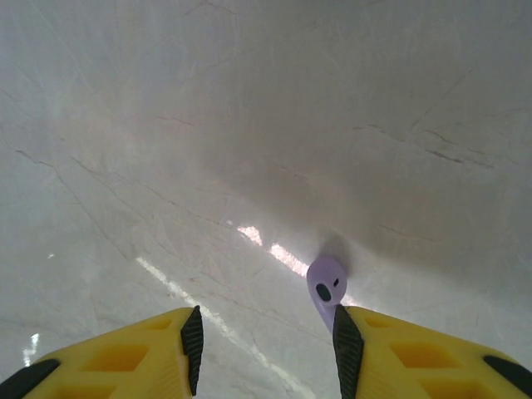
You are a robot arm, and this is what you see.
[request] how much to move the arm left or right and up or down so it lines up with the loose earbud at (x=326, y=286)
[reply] 19 mm to the right and 3 mm up.
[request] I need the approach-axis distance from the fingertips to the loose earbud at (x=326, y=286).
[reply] Approx. 13 mm.
